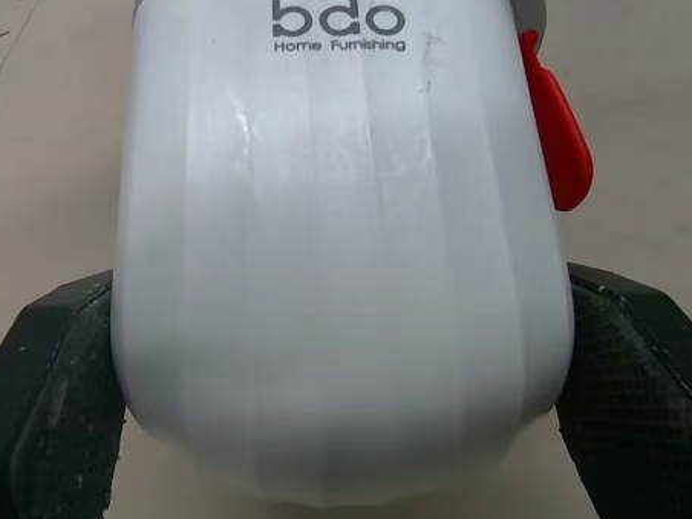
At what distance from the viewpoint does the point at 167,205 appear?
76mm

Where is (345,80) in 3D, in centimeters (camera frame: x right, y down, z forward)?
(0.0, -2.5, 8.4)

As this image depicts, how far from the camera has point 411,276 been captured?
0.242 feet

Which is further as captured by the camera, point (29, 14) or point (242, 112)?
point (29, 14)

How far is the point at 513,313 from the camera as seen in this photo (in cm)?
7.4

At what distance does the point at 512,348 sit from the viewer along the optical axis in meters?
0.07

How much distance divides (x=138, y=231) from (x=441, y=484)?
5.1cm

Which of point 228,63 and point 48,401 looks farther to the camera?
point 228,63

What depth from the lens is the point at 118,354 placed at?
74 mm

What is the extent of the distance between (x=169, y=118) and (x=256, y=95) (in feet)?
0.04

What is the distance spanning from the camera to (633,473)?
73 mm

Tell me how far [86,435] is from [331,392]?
3.1 cm

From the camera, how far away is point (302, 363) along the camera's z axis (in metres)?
0.07

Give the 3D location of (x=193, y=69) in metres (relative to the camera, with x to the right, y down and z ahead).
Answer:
(-0.022, -0.028, 0.085)

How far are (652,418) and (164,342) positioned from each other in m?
0.06

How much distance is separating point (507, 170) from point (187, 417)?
0.05 m

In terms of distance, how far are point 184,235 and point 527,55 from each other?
0.222 feet

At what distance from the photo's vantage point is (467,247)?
0.08 m

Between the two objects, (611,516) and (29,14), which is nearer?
(611,516)

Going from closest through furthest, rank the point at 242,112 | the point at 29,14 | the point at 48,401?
the point at 48,401 < the point at 242,112 < the point at 29,14

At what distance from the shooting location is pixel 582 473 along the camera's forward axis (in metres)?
0.09

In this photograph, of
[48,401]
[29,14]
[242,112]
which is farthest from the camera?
[29,14]

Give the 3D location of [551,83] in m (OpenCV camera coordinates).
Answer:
(0.035, -0.030, 0.103)
